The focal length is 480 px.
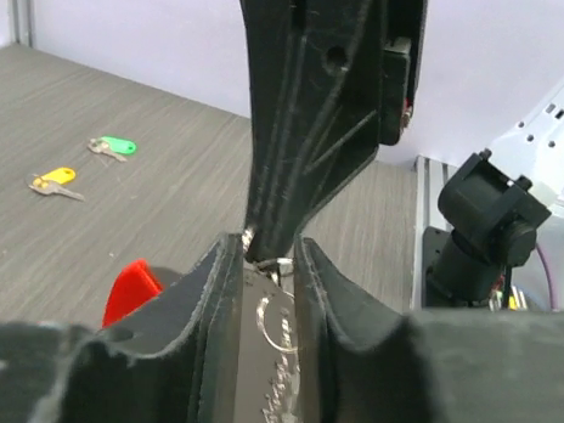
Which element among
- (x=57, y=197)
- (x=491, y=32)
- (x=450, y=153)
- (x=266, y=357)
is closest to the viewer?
(x=266, y=357)

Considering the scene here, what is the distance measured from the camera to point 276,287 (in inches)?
7.17

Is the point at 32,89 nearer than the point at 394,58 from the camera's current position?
No

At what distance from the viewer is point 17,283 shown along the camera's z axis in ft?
1.307

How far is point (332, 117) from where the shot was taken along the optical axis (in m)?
0.184

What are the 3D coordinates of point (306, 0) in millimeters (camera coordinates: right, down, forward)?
(9, -73, 160)

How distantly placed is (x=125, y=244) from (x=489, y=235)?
1.106 ft

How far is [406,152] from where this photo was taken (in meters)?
0.774

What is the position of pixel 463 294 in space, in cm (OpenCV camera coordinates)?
(18.3, 8.3, 48.4)

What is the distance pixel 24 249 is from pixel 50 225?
3.9cm

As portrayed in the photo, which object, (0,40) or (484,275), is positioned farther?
(0,40)

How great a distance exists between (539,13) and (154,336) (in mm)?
717

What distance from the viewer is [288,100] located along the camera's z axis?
0.561ft

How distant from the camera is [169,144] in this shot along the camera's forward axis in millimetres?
633

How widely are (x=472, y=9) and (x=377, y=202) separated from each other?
0.978 feet

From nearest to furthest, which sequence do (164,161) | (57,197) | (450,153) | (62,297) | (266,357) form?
1. (266,357)
2. (62,297)
3. (57,197)
4. (164,161)
5. (450,153)

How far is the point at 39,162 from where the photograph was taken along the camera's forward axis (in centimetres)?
53.7

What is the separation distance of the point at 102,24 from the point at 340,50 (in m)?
0.737

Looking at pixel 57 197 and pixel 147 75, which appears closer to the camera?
pixel 57 197

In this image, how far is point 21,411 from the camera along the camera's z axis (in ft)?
0.115

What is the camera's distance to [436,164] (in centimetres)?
76.4

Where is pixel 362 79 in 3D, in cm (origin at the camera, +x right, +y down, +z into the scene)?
(3.2, -5.2, 18.4)

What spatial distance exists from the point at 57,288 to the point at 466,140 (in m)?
0.609
